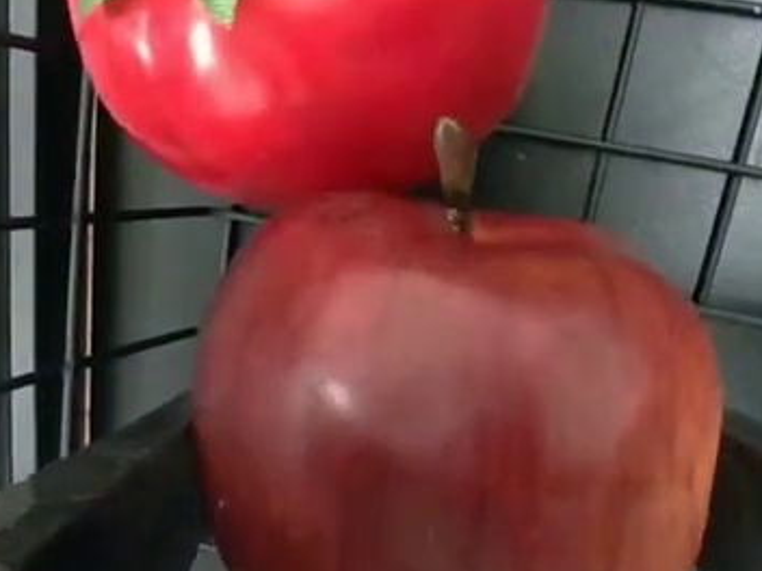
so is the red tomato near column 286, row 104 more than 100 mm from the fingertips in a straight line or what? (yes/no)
no
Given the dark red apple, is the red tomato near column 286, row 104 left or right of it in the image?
left
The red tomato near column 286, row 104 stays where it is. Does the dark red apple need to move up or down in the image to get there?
up
